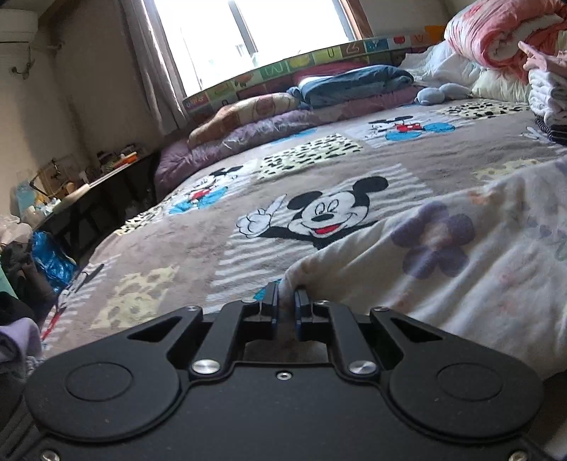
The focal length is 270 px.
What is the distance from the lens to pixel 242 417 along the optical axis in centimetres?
4.5

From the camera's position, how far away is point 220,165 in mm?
970

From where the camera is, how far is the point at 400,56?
49.86 inches

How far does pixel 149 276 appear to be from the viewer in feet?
1.183

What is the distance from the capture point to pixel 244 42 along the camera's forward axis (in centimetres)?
134.0

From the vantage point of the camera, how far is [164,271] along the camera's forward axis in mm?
358

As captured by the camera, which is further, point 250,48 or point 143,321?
point 250,48

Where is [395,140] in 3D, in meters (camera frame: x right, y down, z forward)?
(0.245, -0.196, 0.531)

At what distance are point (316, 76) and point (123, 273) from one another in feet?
4.141

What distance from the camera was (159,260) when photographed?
401 mm

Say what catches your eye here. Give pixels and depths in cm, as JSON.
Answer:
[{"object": "Mickey Mouse bedspread", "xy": [319, 170], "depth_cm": 50.6}]

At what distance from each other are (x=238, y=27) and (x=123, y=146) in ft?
3.582

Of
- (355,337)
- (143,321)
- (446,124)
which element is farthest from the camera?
(446,124)

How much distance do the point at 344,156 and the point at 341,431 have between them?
54.3cm

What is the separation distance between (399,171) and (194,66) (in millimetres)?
1566

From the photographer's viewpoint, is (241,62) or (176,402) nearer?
(176,402)

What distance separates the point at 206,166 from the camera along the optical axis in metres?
1.134

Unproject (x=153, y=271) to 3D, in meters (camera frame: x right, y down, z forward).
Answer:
(-0.204, 0.066, 0.372)
